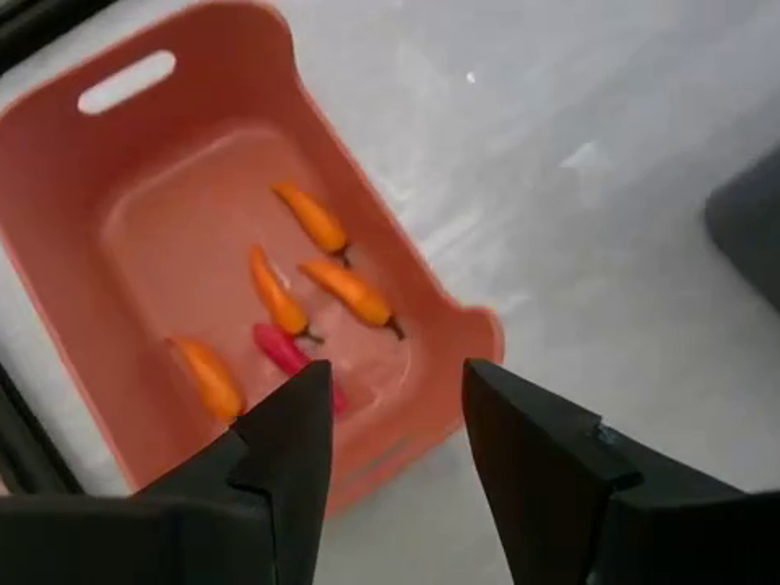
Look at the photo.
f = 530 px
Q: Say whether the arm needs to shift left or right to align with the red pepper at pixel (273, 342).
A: left
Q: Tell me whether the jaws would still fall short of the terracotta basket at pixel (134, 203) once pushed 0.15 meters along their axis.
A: yes
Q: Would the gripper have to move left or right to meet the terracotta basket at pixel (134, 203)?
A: left
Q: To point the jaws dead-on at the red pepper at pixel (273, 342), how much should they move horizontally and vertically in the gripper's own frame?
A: left by 0.047 meters / down by 0.056 meters
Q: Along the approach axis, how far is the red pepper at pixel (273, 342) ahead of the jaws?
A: 0.146 meters
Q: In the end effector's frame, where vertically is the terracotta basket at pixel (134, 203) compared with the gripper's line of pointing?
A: up by 0.006 meters
